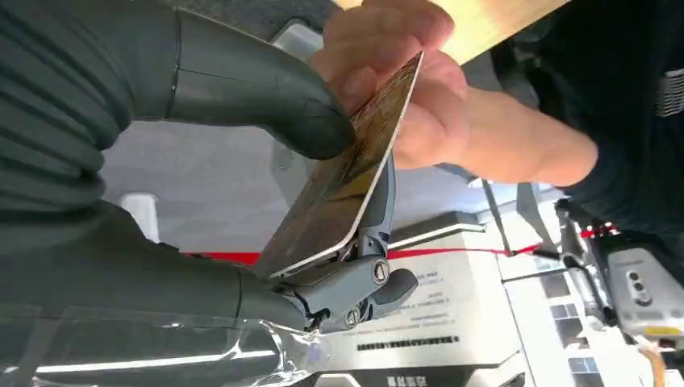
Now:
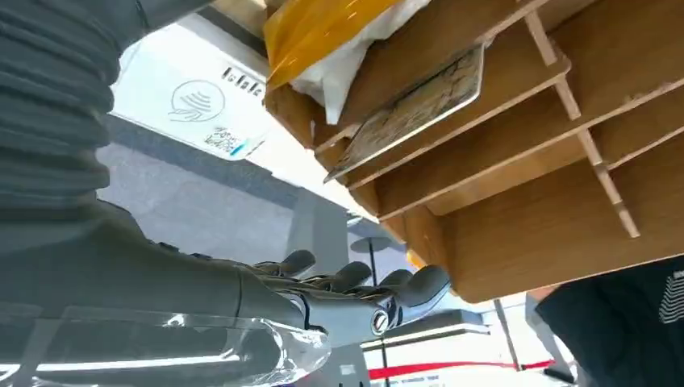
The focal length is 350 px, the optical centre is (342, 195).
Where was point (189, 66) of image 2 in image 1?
out of view
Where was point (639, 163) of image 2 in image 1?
out of view
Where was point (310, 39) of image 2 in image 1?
out of view
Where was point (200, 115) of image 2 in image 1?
out of view
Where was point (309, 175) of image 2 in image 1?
out of view
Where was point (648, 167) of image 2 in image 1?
out of view
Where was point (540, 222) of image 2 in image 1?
out of view
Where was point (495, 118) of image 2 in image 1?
out of view
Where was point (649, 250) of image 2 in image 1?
out of view
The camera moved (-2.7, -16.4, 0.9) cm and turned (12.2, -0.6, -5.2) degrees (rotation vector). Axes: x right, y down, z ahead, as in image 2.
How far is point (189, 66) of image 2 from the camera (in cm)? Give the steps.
Match in image 1: out of view, so can't triangulate
Estimated depth ~ 17.7 cm
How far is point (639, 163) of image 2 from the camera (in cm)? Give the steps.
Match in image 1: out of view, so can't triangulate
Estimated depth ~ 17.4 cm
